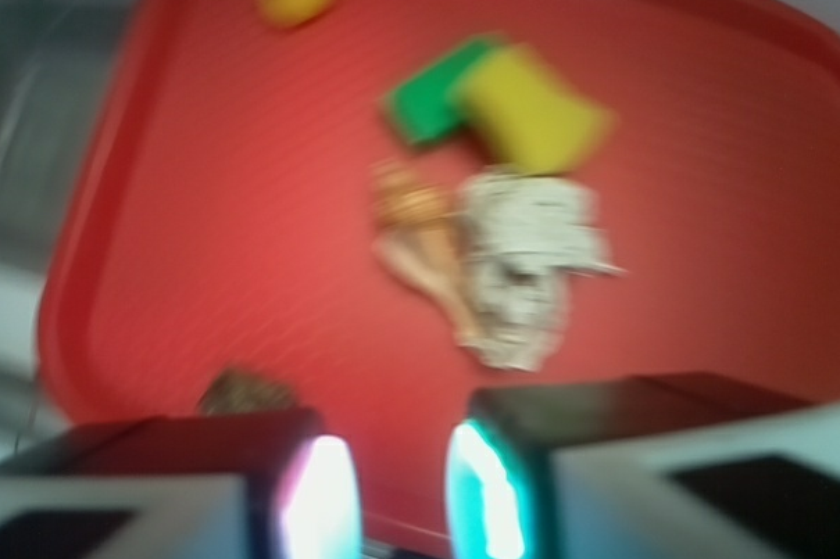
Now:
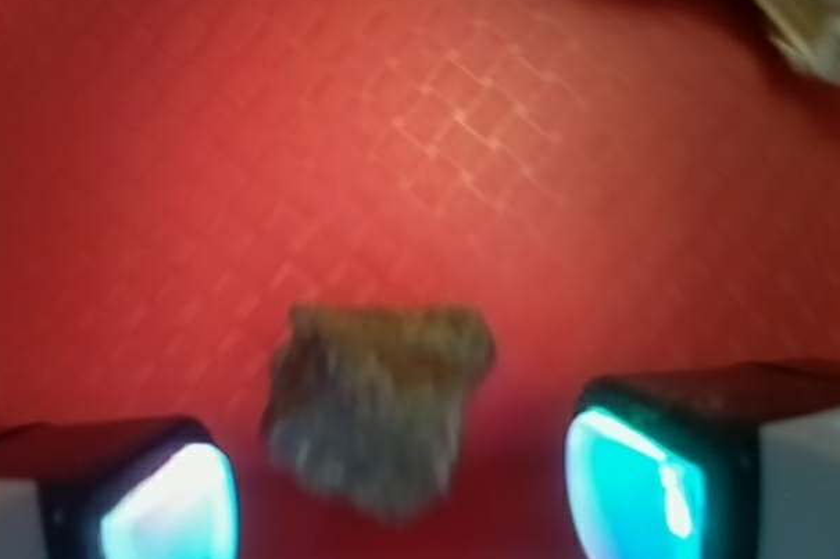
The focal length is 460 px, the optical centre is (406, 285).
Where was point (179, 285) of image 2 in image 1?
[189, 332]
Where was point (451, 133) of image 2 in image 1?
[318, 314]
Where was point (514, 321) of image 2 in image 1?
[313, 398]
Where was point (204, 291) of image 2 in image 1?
[198, 339]
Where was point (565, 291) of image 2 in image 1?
[338, 394]
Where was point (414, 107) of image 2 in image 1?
[307, 298]
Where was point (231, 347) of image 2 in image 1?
[200, 365]
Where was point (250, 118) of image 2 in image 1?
[243, 277]
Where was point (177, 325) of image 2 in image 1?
[182, 348]
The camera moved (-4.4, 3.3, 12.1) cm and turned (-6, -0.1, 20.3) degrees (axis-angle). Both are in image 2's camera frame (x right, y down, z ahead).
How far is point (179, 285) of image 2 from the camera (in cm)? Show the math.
In image 1: (189, 332)
Lens distortion: small
With the camera's turn undone = (189, 332) rotated by (6, 0.1, -20.3) degrees = (214, 356)
Parallax in y = 356 - 285 = 71 px
Pixels from centre = 356 - 285 = 71 px
Depth = (focal length * move down - pixels from centre * move ahead) / parallax = (460 * 3.3 - 71 * 12.1) / 71 = (1518 - 859.1) / 71 = 658.9 / 71 = 9.3 cm
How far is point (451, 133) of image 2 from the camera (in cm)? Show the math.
In image 1: (318, 314)
Lens distortion: small
With the camera's turn undone = (318, 314) rotated by (6, 0.1, -20.3) degrees = (326, 295)
Parallax in y = 295 - 133 = 162 px
Pixels from centre = 295 - 285 = 10 px
Depth = (focal length * move down - pixels from centre * move ahead) / parallax = (460 * 3.3 - 10 * 12.1) / 162 = (1518 - 121) / 162 = 1397 / 162 = 8.6 cm
